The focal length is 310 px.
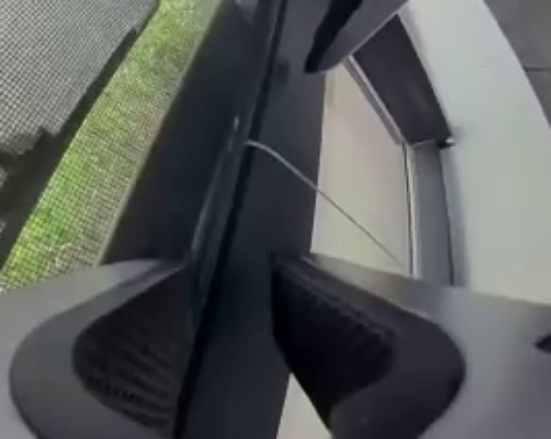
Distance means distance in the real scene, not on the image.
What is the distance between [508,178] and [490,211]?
9.4 cm

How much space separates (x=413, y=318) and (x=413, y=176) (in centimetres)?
77.4

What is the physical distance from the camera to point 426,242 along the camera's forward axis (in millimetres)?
711

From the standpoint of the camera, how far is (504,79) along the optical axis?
74.8 cm

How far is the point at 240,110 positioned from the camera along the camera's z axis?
0.427 feet

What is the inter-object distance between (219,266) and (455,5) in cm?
135.0

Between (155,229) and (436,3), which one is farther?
(436,3)

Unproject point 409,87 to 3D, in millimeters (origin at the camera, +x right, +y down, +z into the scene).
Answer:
(312, -277, 638)

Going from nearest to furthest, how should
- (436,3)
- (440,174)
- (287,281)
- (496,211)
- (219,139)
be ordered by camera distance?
(287,281) < (219,139) < (496,211) < (440,174) < (436,3)

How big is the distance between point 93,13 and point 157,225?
0.47 meters

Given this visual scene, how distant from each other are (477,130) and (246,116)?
2.795 feet

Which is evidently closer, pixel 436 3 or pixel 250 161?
pixel 250 161

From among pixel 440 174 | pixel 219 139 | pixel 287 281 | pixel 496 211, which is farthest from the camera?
pixel 440 174

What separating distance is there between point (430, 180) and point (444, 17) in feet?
2.32

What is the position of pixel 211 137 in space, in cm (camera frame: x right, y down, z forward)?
(-2.6, -3.3, 12.2)

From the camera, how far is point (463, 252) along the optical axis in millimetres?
685

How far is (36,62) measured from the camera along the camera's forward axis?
0.30 m

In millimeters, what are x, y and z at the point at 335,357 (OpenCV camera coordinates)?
(17, 39, 90)

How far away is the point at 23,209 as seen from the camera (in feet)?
0.98

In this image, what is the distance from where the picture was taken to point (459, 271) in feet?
2.22

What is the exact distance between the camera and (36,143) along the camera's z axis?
0.30 m

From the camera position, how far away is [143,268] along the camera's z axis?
89mm
